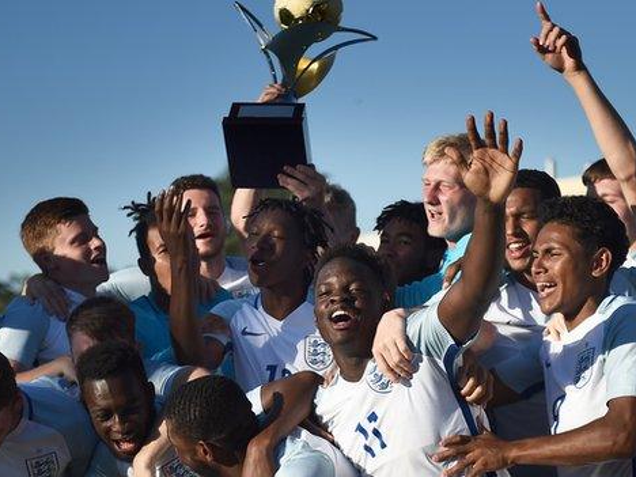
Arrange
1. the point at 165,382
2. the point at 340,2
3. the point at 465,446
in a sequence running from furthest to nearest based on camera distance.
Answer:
the point at 340,2 → the point at 165,382 → the point at 465,446

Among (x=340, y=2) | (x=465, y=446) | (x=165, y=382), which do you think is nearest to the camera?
(x=465, y=446)

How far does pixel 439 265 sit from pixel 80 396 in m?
2.32

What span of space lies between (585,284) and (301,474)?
139 cm

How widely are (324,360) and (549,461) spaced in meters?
1.55

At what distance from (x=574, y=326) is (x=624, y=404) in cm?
57

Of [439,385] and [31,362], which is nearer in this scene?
[439,385]

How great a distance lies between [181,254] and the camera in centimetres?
651

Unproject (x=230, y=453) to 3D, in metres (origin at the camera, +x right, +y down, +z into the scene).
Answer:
(-0.35, 0.85, 5.29)

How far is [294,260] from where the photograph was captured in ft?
21.6

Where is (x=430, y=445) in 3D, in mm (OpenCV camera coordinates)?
(425, 782, 5069)

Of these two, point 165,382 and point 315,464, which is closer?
point 315,464

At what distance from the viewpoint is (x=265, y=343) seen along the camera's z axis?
6446mm

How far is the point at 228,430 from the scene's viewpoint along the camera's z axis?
17.3 ft

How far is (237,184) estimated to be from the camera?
737 centimetres

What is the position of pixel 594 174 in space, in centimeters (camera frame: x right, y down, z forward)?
(154, -36, 747)

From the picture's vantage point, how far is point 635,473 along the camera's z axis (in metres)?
5.11

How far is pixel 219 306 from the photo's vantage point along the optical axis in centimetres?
684

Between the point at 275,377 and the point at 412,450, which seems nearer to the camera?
the point at 412,450

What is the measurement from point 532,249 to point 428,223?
4.53 feet

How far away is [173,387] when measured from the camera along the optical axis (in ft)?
20.2

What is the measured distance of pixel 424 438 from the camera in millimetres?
5077

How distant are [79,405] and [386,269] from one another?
1673mm
